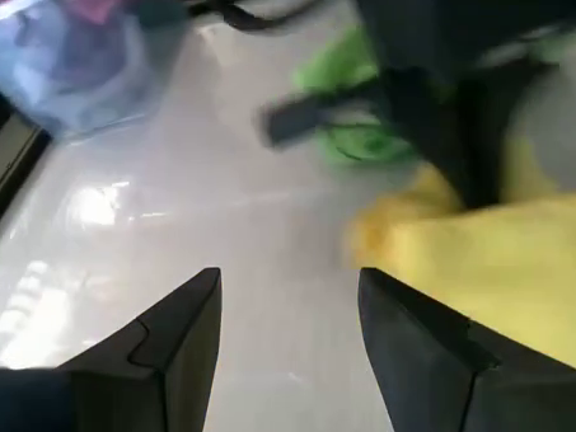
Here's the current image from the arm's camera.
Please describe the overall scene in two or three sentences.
The dark jaws of a gripper extend into the foreground above a pale, glossy surface that reflects bright light. Yellow and green fabric-like items lie on the right side beneath a blurred black mechanical device, while a bluish-purple item appears in the upper left. Much of the background is out of focus.
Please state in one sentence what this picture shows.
The picture shows a close view from a gripper with two dark jaws over a shiny pale surface, with blurred colourful fabric-like items and a black mechanical device beyond them.
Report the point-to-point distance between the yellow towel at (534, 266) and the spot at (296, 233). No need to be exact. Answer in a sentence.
A string stretched from the yellow towel at (534, 266) to the spot at (296, 233) would measure 13 cm.
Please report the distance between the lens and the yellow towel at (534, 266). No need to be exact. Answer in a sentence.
In this image, the depth of the yellow towel at (534, 266) is roughly 19 cm.
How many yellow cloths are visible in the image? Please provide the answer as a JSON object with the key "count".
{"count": 1}
